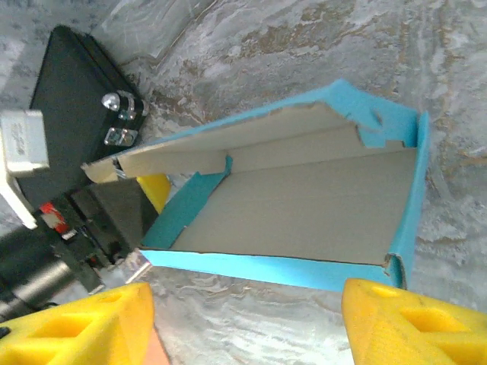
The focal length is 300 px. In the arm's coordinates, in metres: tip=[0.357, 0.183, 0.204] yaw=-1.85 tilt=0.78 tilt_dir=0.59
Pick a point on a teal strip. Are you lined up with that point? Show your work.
Teal strip: pixel (179, 212)
Going straight down, the gripper lands at: (316, 261)
Gap right in the picture ≈ -0.140 m
Gap up in the picture ≈ 0.017 m
Picture right, in the arm's axes = (cos(yaw), sin(yaw)) = (cos(-1.85), sin(-1.85)) = (-0.276, -0.961)
Picture up, in the arm's axes = (-sin(yaw), cos(yaw)) = (0.961, -0.276)
Move = gap right × picture right + gap up × picture up = -0.140 × (-0.276, -0.961) + 0.017 × (0.961, -0.276) = (0.055, 0.130) m
New position = tip + move = (0.357, 0.183) + (0.055, 0.130) = (0.412, 0.313) m
Length of the move = √(0.055² + 0.130²) = 0.141 m
Lined up (within 0.02 m)? 0.141 ≥ 0.02, so no
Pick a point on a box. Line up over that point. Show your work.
Box: pixel (305, 190)
Going straight down, the gripper lands at: (316, 261)
Gap right in the picture ≈ -0.040 m
Gap up in the picture ≈ 0.033 m
Picture right, in the arm's axes = (cos(yaw), sin(yaw)) = (cos(-1.85), sin(-1.85)) = (-0.276, -0.961)
Picture up, in the arm's axes = (-sin(yaw), cos(yaw)) = (0.961, -0.276)
Move = gap right × picture right + gap up × picture up = -0.040 × (-0.276, -0.961) + 0.033 × (0.961, -0.276) = (0.043, 0.029) m
New position = tip + move = (0.357, 0.183) + (0.043, 0.029) = (0.400, 0.212) m
Length of the move = √(0.043² + 0.029²) = 0.052 m
Lined up already (within 0.02 m)? 0.052 ≥ 0.02, so no
